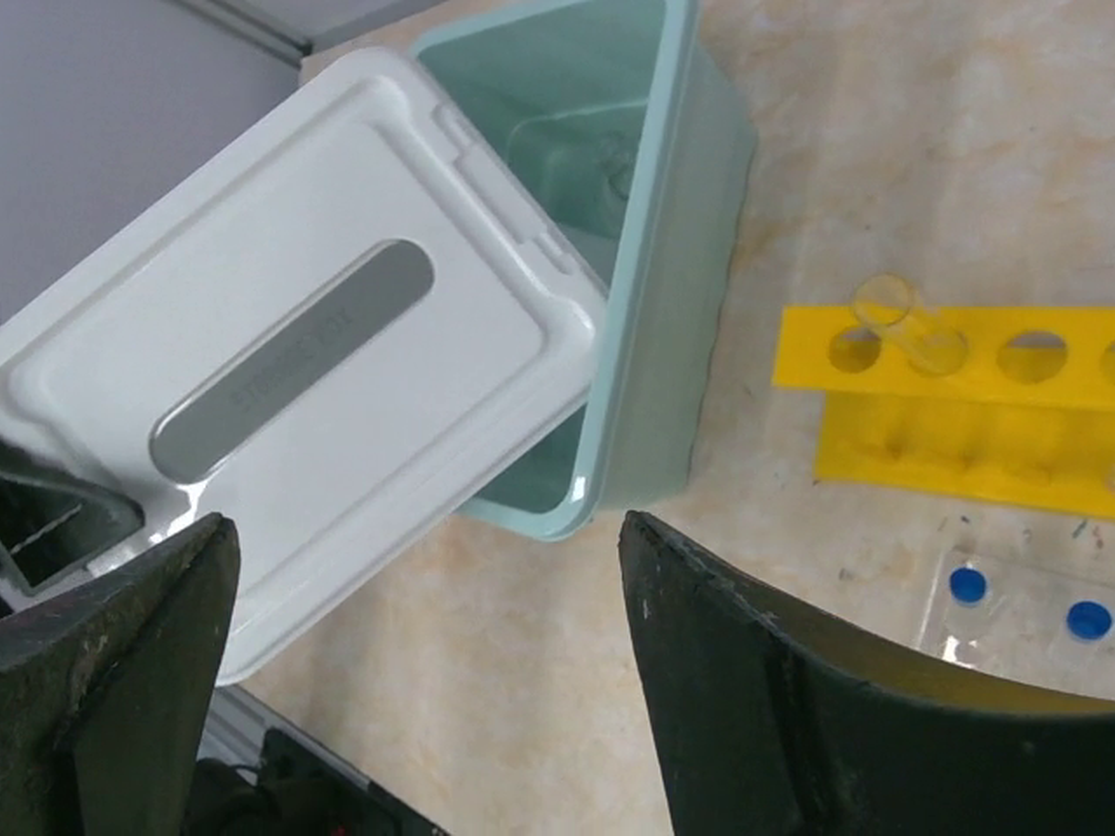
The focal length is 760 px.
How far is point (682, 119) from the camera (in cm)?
36.6
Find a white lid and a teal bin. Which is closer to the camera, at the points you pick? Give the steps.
White lid: at (309, 352), depth ≈ 37.1 cm
Teal bin: at (586, 82), depth ≈ 47.8 cm
Compare the depths: 37.1 < 47.8
Closer: white lid
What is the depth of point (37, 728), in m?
0.07
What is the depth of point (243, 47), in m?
0.86
